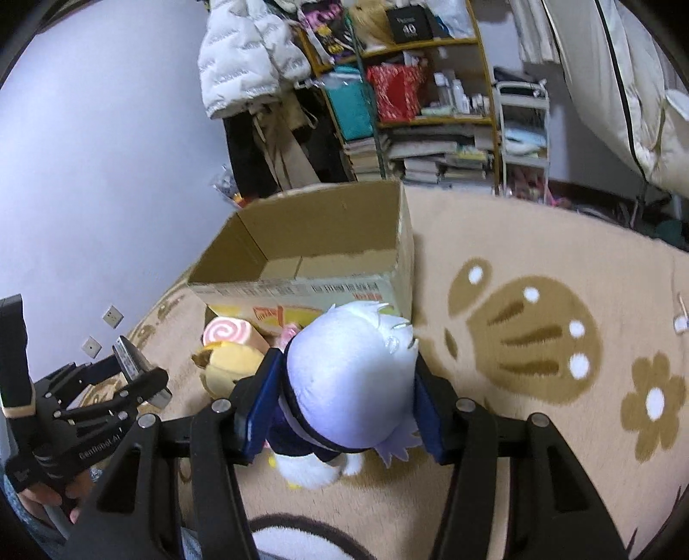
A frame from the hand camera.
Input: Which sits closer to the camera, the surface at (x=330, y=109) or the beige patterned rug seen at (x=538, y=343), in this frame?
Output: the beige patterned rug seen at (x=538, y=343)
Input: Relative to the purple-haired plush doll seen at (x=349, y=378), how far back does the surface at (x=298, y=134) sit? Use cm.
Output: about 101.5 cm
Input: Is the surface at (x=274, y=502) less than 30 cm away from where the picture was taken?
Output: yes
